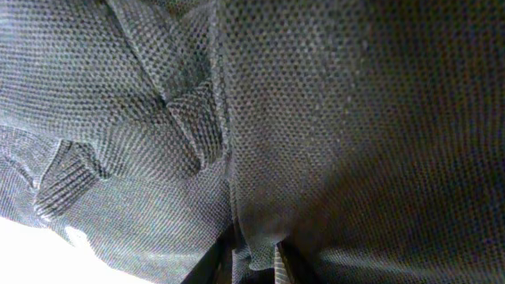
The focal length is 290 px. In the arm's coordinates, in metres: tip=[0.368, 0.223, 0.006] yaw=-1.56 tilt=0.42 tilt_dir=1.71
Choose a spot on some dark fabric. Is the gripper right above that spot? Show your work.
Dark fabric: at (315, 118)
Where the gripper would land: (252, 254)
Gap right in the image ≈ 0.016 m
Gap up in the image ≈ 0.050 m
Image right, in the arm's axes = (cos(yaw), sin(yaw)) = (cos(-1.56), sin(-1.56)) = (0.011, -1.000)
Image up, in the arm's axes = (-sin(yaw), cos(yaw)) = (1.000, 0.011)
Move = gap right × image right + gap up × image up = 0.016 × (0.011, -1.000) + 0.050 × (1.000, 0.011) = (0.050, -0.015) m
Target = tip + move = (0.368, 0.223) + (0.050, -0.015) = (0.418, 0.208) m
Distance to move = √(0.050² + (-0.015)²) = 0.052 m
Lined up (within 0.02 m)? 0.052 ≥ 0.02, so no
